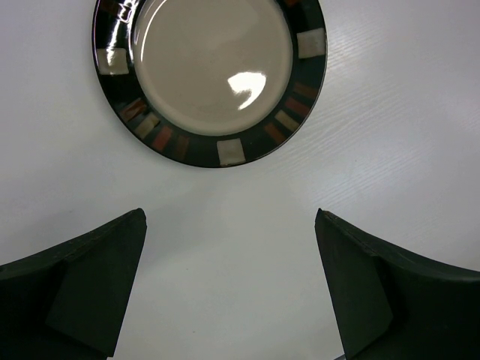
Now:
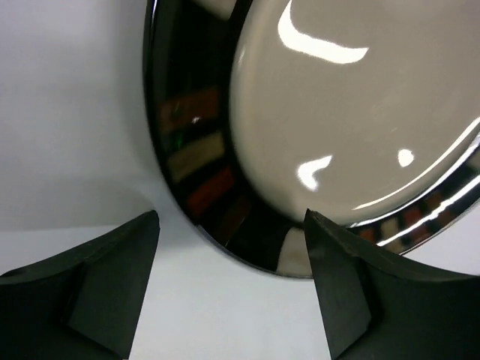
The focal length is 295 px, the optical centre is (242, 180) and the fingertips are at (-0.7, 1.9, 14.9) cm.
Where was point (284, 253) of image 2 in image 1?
[221, 154]
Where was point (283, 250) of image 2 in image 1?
[219, 153]
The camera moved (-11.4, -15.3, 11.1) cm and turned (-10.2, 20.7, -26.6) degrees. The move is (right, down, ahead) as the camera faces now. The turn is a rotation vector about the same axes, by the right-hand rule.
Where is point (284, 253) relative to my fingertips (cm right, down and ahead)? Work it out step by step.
In image 1: (221, 154)
Lens distortion: small
Without the rotation = (221, 154) rotated by (10.2, -20.7, 26.6) degrees = (137, 62)
Disparity in y = 62 - 253 = -191 px
Pixels from centre = 62 - 180 = -118 px
Depth = (focal length · move down - pixels from centre · move ahead) / disparity = (295 · (-15.3) - (-118) · 11.1) / (-191) = (-4513.5 - (-1309.8)) / (-191) = -3203.7 / (-191) = 16.8 cm
Right of the camera = (x - centre x) · depth / focal length = (284 - 242) · 16.8 / 295 = 2.4 cm
Down from the camera = (y - centre y) · depth / focal length = (253 - 180) · 16.8 / 295 = 4.2 cm
Offset = (right, down, depth) - fingertips = (2.4, 4.2, 16.8) - (-0.7, 1.9, 14.9) = (3.1, 2.3, 1.9) cm
Between the fingers? no
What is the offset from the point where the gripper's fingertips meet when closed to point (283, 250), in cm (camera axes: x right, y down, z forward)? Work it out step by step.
In image 1: (219, 153)
Lens distortion: small
Without the rotation = (219, 153) rotated by (10.2, -20.7, 26.6) degrees = (135, 60)
Disparity in y = 60 - 250 = -190 px
Pixels from centre = 60 - 180 = -120 px
Depth = (focal length · move down - pixels from centre · move ahead) / disparity = (295 · (-15.3) - (-120) · 11.1) / (-190) = (-4513.5 - (-1332)) / (-190) = -3181.5 / (-190) = 16.7 cm
Right of the camera = (x - centre x) · depth / focal length = (283 - 242) · 16.7 / 295 = 2.3 cm
Down from the camera = (y - centre y) · depth / focal length = (250 - 180) · 16.7 / 295 = 4.0 cm
Offset = (right, down, depth) - fingertips = (2.3, 4.0, 16.7) - (-0.7, 1.9, 14.9) = (3.0, 2.1, 1.8) cm
Between the fingers? no
